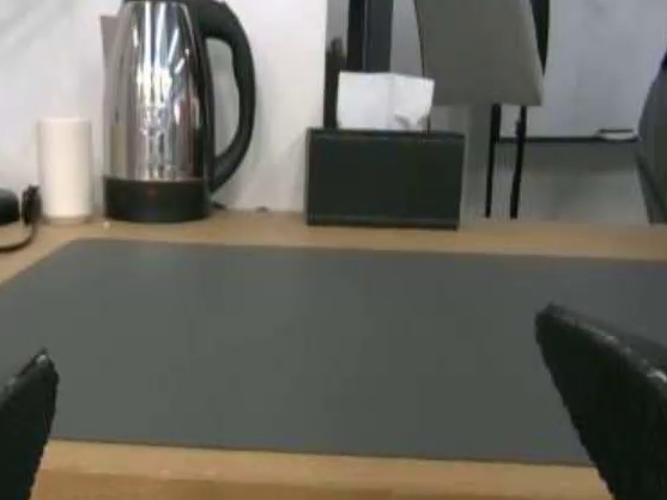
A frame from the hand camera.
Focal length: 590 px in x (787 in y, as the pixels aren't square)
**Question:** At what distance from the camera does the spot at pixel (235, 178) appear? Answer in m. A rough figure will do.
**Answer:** About 0.87 m.

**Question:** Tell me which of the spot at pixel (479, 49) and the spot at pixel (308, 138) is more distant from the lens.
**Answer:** The spot at pixel (479, 49).

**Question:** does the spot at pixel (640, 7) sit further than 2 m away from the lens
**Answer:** Yes.

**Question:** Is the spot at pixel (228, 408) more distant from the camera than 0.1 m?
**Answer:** Yes.

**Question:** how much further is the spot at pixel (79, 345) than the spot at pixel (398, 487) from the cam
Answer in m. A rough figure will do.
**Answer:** About 0.10 m.

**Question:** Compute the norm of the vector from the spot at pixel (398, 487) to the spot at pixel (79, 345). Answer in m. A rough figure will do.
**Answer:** About 0.20 m.

